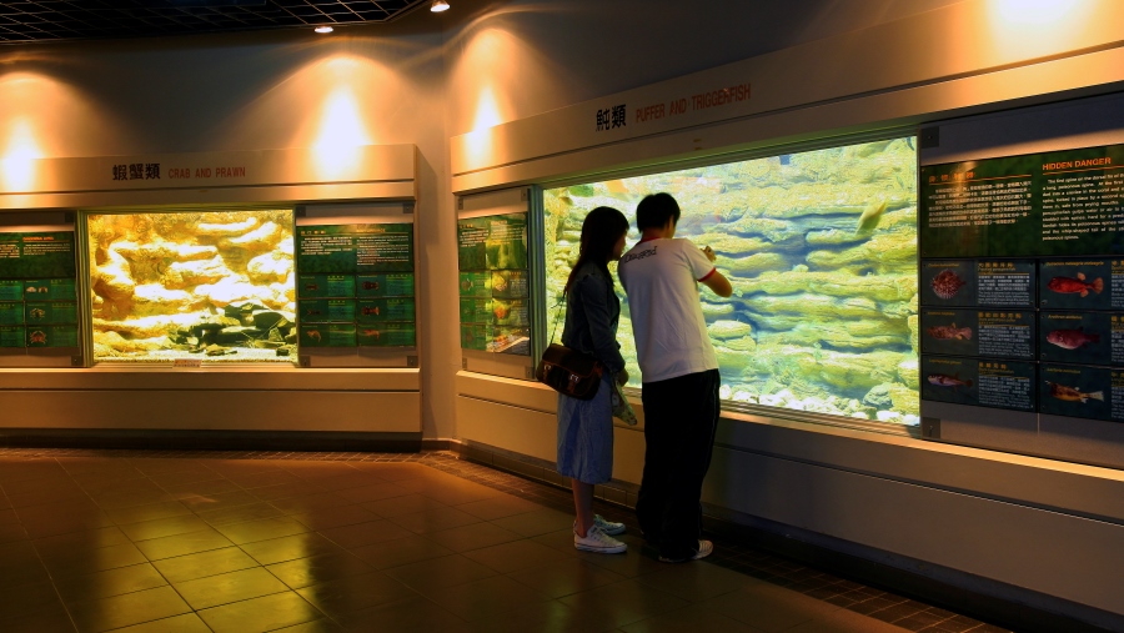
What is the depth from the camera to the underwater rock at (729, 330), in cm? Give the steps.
Edges: (707, 330), (751, 330)
Physical span across the line of sight ≈ 26.3 cm
Span in the image = 751 - 707 = 44 px
Focal length ≈ 930 px
Distance = focal length × physical span / span in the image = 930 × 26.3 / 44 = 555.9 cm
